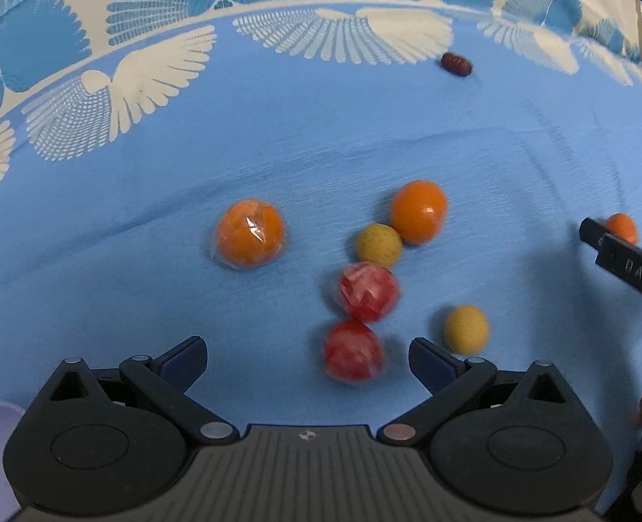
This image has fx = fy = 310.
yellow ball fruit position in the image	x=377, y=246
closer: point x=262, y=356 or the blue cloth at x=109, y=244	point x=262, y=356
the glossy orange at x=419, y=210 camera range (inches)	6
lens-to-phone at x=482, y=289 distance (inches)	Phone not found
